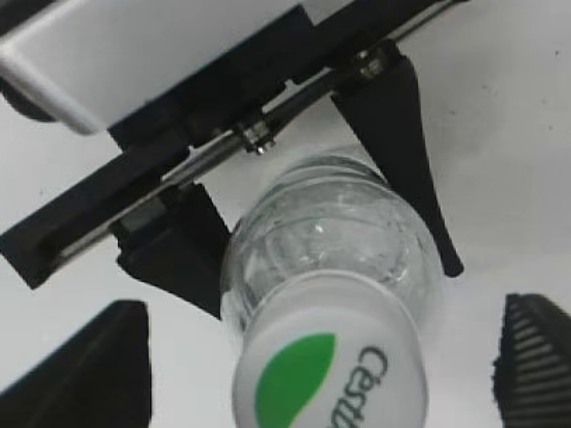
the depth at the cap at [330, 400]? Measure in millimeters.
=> approximately 106mm
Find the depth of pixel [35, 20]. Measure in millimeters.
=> approximately 117mm
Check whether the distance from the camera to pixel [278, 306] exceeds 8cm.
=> yes
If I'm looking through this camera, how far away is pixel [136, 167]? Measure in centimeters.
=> approximately 19.5cm
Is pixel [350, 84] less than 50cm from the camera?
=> yes
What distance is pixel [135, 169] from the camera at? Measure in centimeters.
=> approximately 19.5cm
